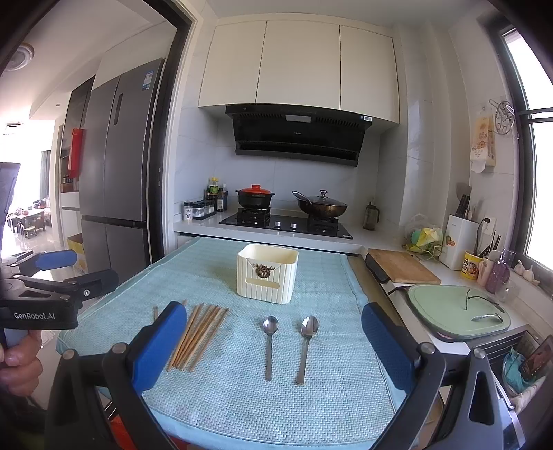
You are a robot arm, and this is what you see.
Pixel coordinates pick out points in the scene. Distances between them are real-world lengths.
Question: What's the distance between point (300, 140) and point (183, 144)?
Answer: 75.5 centimetres

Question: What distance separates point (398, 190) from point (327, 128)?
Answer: 59.5 centimetres

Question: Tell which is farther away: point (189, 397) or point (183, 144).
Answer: point (183, 144)

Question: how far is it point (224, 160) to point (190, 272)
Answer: 112.6 centimetres

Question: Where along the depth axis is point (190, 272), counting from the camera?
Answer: 70.7 centimetres

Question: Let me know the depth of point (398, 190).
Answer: 105.4 centimetres

